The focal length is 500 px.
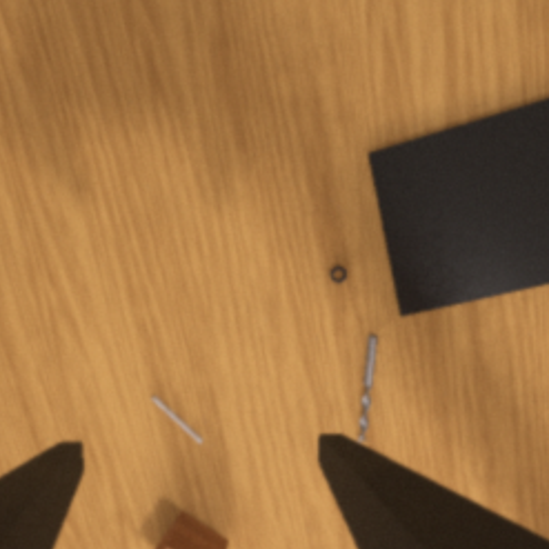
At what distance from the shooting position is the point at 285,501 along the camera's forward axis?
14.00 inches

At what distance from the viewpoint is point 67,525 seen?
370 millimetres

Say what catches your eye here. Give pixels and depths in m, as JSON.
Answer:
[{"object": "tile", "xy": [478, 207], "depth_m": 0.318}]

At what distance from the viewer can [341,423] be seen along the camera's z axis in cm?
34.5

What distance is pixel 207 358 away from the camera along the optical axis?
344 millimetres

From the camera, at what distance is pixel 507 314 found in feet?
1.08

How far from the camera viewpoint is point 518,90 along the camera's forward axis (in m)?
0.32

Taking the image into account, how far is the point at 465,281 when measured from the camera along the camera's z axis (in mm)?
323
